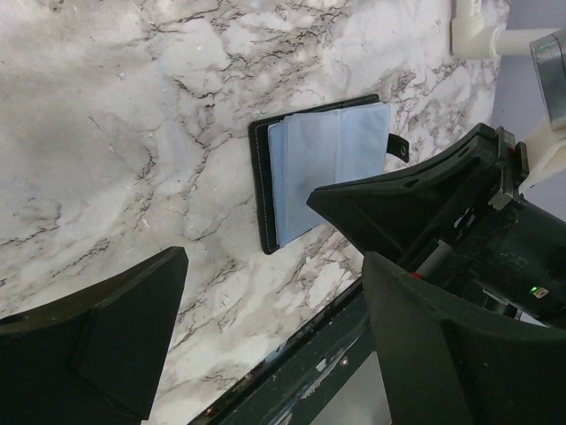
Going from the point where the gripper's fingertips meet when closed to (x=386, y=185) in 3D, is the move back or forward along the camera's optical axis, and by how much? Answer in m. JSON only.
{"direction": "forward", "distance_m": 0.069}

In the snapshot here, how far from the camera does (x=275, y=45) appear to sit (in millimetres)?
234

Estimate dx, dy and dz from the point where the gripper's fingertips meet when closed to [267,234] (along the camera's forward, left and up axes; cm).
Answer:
(11.8, 0.7, 0.5)

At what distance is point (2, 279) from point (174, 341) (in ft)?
0.372

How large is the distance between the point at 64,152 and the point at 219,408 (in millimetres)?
248

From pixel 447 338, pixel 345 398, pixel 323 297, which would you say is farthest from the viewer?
pixel 345 398

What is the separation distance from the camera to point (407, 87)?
1.225 ft

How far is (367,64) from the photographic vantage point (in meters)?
0.312

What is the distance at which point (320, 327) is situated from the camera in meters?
0.384

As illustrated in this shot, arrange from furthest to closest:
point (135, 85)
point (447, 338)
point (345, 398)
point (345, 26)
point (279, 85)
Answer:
point (345, 398), point (345, 26), point (279, 85), point (135, 85), point (447, 338)

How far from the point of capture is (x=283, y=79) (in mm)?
247

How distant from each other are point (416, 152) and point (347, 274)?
0.178 m

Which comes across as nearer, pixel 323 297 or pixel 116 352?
pixel 116 352

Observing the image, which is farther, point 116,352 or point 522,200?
point 522,200

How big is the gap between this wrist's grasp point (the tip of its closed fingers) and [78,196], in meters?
0.105

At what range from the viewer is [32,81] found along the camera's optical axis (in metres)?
0.148

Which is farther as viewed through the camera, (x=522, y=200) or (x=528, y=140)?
(x=528, y=140)

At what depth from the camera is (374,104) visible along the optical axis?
307mm

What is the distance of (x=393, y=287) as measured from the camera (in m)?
0.106

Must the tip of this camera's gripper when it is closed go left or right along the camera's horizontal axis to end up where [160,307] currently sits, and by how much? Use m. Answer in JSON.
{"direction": "left", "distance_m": 0.037}

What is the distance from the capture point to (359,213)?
23.6 cm

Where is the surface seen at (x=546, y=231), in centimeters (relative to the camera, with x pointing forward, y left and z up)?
(18.2, -13.9, -0.8)

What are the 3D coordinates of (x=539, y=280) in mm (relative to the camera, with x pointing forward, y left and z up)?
(182, -135, -34)

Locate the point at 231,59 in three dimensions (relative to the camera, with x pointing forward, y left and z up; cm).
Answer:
(21.3, 3.3, 9.7)

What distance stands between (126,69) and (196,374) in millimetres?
216

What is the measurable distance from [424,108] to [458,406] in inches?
16.05

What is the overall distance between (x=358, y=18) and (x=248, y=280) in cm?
23.4
